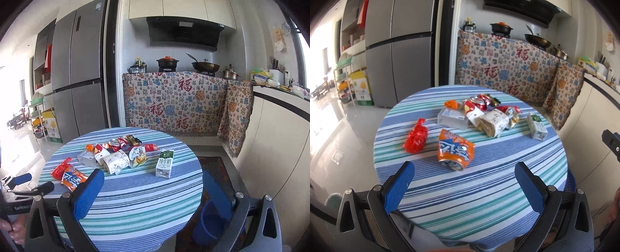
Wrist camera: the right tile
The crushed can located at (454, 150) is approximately 7.7 cm in width.
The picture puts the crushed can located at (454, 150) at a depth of 22.6 cm.
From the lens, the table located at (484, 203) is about 19.2 cm away.
